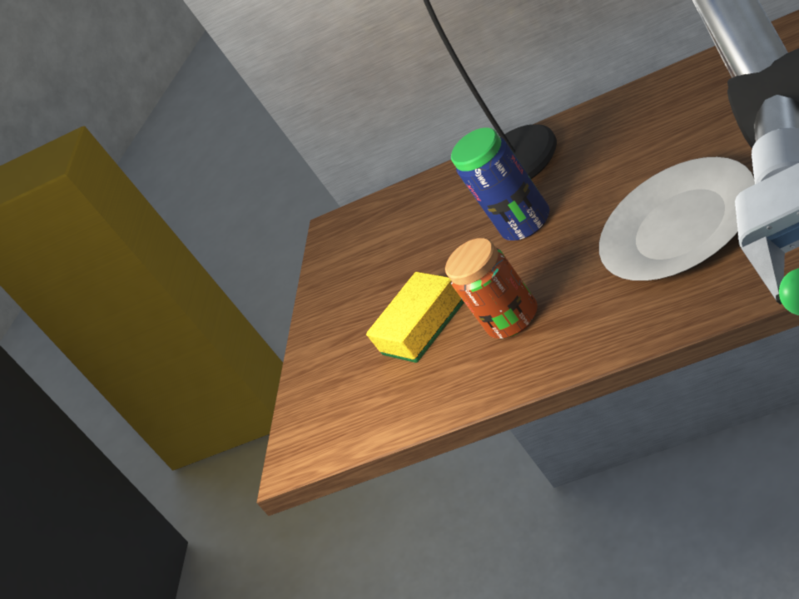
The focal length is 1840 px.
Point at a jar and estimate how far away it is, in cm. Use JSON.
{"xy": [499, 184], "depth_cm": 225.9}
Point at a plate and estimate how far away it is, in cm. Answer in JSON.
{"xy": [674, 219], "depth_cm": 217.1}
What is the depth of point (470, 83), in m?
2.367
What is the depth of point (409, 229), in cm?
247.9
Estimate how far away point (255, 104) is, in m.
4.812
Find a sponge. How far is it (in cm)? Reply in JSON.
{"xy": [415, 317], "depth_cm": 225.0}
